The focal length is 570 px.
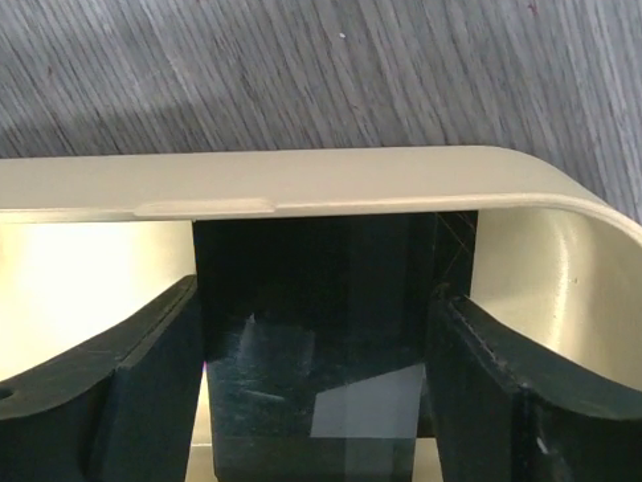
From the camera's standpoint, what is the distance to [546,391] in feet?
0.246

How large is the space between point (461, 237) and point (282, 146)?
4.8 centimetres

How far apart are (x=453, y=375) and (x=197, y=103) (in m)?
0.085

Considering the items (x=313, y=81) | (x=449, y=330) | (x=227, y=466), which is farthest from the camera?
(x=227, y=466)

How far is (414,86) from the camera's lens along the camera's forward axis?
0.444 ft

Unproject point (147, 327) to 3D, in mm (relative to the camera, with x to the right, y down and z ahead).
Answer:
(-32, 16, 106)

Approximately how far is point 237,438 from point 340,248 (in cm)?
6.3

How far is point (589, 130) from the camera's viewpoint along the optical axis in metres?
0.140

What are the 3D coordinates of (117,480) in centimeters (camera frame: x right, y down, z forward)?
(-2.9, 3.3, 8.1)

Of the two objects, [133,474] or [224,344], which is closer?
[133,474]

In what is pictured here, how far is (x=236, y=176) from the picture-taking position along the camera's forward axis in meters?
0.116

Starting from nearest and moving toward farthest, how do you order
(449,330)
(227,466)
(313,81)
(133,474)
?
1. (133,474)
2. (449,330)
3. (313,81)
4. (227,466)

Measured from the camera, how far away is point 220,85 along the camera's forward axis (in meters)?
0.135

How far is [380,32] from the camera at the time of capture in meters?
0.130

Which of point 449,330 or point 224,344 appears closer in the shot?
point 449,330

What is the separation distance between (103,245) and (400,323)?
0.079m

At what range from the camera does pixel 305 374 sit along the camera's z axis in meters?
0.143

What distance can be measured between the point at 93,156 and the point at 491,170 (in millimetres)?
95

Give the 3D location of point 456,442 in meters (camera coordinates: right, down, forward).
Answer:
(0.025, 0.038, 0.109)

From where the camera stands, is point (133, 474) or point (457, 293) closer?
point (133, 474)

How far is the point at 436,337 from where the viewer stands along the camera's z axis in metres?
0.126

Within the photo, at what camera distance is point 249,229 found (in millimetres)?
126

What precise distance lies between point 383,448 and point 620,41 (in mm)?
117
